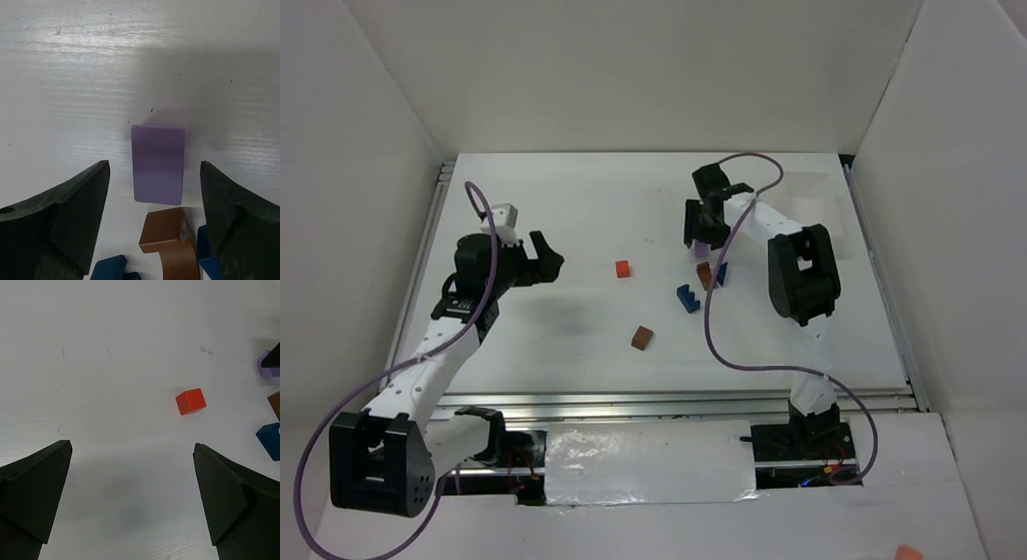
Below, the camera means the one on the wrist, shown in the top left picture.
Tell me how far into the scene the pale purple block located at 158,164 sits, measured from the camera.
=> Roughly 13.9 centimeters.
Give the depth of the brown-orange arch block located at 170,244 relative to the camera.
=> I'd say 16.2 centimeters.
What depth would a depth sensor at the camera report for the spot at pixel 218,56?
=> 13.0 centimeters from the camera.
